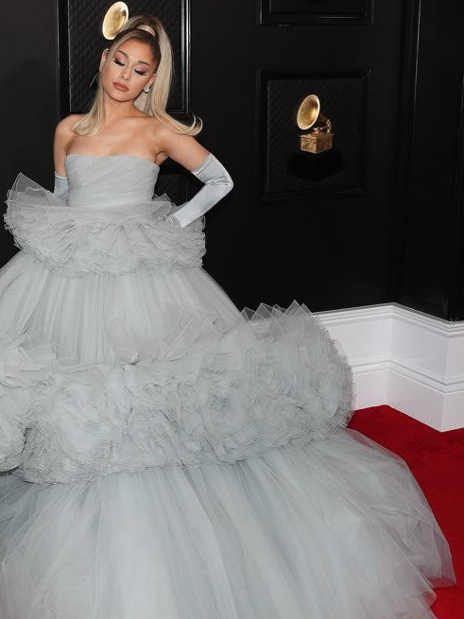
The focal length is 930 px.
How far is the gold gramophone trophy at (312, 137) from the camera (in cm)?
412.5
